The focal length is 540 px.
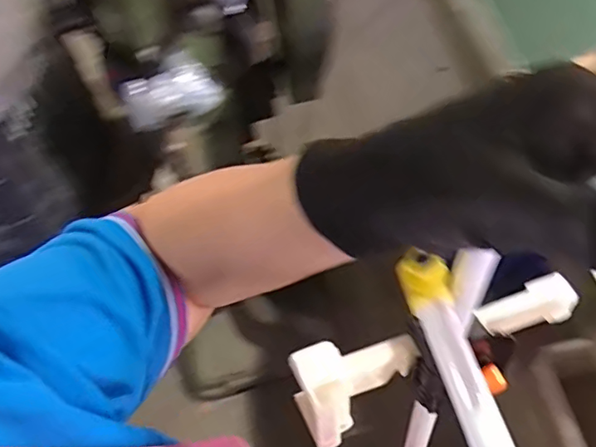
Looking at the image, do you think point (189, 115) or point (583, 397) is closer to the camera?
point (189, 115)

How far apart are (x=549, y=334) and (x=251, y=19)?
3.203ft

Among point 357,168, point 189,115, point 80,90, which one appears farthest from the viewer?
point 80,90

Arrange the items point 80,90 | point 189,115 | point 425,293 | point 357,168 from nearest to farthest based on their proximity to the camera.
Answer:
point 357,168 < point 425,293 < point 189,115 < point 80,90

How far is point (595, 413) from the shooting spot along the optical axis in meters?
1.243

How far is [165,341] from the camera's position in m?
0.297

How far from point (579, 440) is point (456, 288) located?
46.95 inches

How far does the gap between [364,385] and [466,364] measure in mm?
122

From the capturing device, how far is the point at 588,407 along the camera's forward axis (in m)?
1.247

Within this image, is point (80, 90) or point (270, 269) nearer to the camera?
point (270, 269)

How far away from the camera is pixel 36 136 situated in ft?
2.612

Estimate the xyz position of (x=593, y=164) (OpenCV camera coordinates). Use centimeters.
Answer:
(9.7, -2.0, 17.3)

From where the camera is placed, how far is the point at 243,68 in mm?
1020

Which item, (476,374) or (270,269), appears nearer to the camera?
(476,374)

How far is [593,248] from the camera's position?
15.8 cm

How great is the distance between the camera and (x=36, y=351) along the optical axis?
0.231m

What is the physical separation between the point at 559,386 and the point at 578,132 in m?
1.292

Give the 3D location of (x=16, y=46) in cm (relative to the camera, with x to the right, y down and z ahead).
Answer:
(-38.2, -23.9, 72.8)

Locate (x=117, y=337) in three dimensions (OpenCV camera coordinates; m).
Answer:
(-0.091, 0.057, 0.273)

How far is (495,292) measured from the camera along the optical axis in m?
0.357

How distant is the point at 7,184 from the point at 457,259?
27.50 inches

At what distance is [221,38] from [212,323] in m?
0.969

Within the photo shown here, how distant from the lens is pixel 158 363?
11.88 inches
